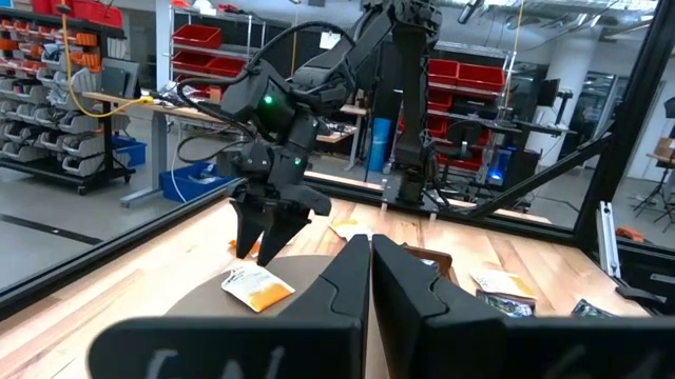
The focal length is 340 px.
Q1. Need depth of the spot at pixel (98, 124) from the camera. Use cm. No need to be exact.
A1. The spot at pixel (98, 124) sits about 252 cm away.

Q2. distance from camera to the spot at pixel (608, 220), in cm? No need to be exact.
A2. It's about 65 cm away.

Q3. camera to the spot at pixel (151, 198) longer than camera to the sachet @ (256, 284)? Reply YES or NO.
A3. YES.

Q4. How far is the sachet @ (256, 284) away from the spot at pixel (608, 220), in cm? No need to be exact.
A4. About 66 cm, straight-line.

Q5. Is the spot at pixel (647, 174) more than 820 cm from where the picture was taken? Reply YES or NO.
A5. NO.

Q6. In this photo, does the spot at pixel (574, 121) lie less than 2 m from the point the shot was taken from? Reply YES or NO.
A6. NO.

